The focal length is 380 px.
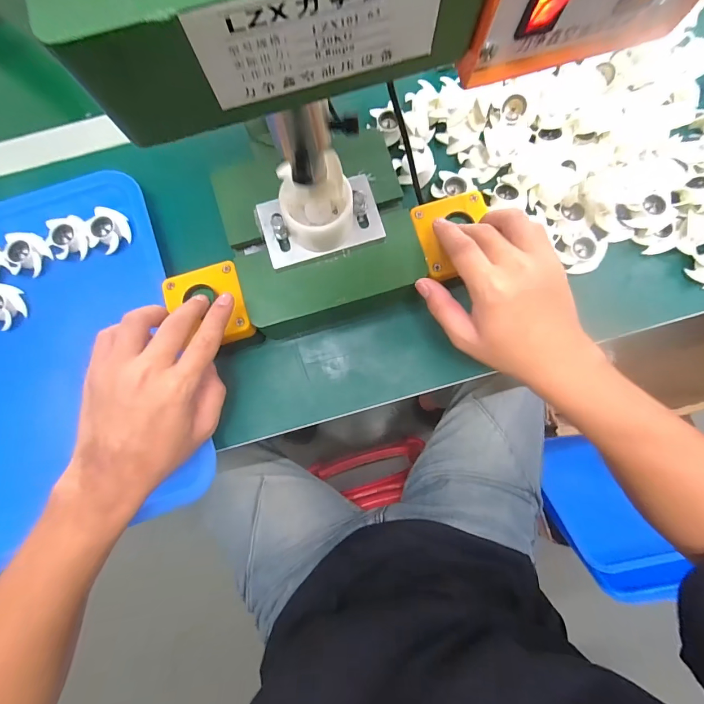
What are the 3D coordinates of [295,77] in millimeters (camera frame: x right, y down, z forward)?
(-17, -85, 118)

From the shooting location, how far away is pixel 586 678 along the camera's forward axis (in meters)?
0.251

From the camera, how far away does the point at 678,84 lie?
0.383m

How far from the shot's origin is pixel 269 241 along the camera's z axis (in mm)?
326

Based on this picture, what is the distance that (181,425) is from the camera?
0.274 m

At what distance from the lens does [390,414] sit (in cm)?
112.9

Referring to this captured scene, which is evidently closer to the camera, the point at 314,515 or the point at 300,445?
the point at 314,515

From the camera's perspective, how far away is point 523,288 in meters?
0.266

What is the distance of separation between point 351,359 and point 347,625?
0.251 meters

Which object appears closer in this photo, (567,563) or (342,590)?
(342,590)

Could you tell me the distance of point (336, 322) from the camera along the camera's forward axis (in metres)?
0.384

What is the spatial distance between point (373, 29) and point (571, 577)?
0.846 m

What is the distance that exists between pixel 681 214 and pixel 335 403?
38.1cm

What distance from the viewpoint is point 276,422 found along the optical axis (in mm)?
370

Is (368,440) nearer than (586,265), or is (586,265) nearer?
(586,265)

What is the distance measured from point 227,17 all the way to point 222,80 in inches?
0.70

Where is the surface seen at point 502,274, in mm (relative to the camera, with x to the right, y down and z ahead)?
(105, -54, 266)

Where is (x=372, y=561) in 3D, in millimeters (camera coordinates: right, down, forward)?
(23, 240, 435)

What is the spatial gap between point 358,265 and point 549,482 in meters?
0.692

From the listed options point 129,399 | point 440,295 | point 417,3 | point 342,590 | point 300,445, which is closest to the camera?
point 417,3

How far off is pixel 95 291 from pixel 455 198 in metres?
0.384

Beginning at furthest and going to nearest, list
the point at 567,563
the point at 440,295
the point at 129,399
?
the point at 567,563, the point at 440,295, the point at 129,399

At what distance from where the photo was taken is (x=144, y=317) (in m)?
0.273
